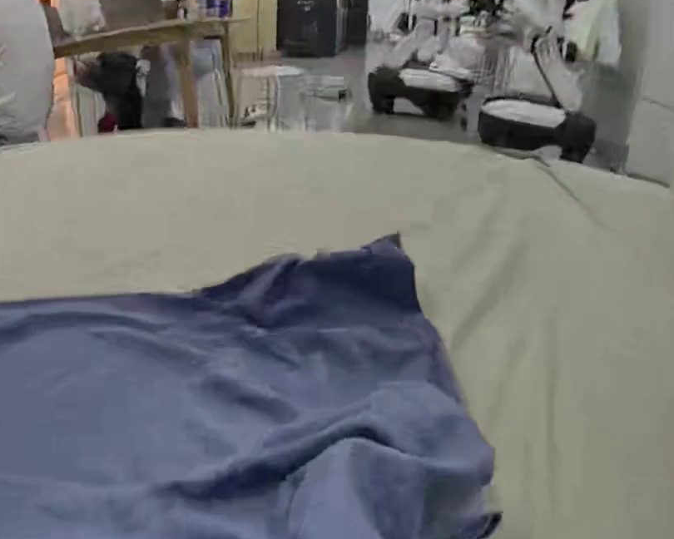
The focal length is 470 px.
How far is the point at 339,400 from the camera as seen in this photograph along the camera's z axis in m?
0.312

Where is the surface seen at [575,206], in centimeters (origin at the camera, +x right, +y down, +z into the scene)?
(39.7, -12.2, 74.0)

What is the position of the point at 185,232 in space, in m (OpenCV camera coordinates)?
(-0.185, -0.051, 0.572)

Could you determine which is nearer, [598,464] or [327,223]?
[598,464]

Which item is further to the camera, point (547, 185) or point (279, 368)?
point (547, 185)

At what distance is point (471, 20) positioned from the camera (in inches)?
129.59

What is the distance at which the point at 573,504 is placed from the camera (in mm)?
253

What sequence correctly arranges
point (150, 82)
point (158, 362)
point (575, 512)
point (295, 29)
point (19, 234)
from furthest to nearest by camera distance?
1. point (295, 29)
2. point (150, 82)
3. point (19, 234)
4. point (158, 362)
5. point (575, 512)

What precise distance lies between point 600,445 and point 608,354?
123 mm

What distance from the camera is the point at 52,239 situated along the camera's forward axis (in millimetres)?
571

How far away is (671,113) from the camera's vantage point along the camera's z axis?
7.960ft

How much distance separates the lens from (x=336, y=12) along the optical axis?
7483 mm

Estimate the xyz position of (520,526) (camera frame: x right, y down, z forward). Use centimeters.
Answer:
(11.2, 14.9, 24.0)

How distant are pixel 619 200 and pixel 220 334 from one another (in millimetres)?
795

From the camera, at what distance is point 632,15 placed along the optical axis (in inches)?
99.72

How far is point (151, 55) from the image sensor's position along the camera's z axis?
2.310 m

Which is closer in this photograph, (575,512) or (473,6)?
(575,512)

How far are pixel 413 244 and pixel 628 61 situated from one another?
10.125 ft

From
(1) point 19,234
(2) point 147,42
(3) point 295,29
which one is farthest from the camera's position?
(3) point 295,29

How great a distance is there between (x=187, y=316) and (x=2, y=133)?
159.0 cm

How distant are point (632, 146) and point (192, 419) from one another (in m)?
3.173

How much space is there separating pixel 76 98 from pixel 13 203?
7.124ft

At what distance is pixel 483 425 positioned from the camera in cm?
31.3
